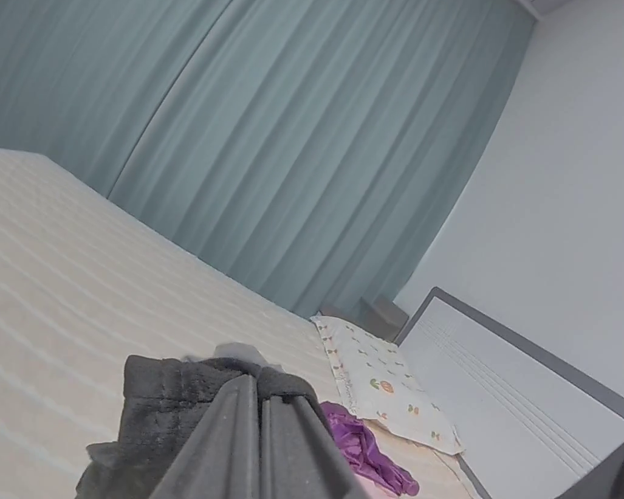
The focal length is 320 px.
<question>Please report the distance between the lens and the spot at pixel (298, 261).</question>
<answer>172.0 centimeters.</answer>
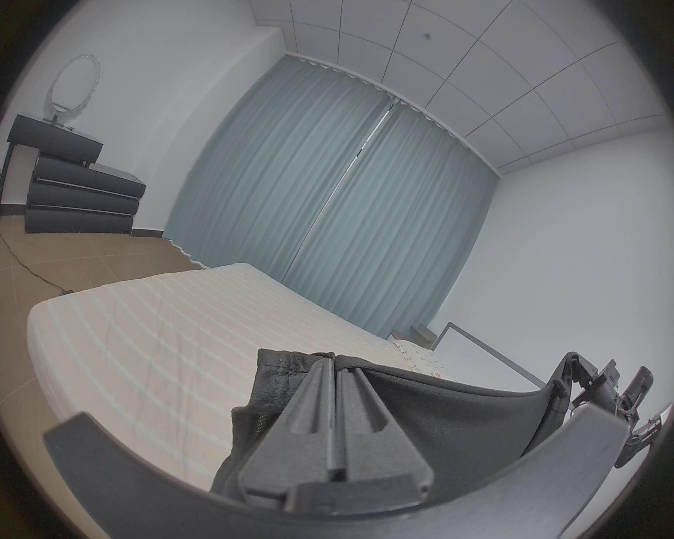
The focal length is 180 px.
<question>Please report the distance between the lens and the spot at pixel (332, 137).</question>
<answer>165.5 centimeters.</answer>
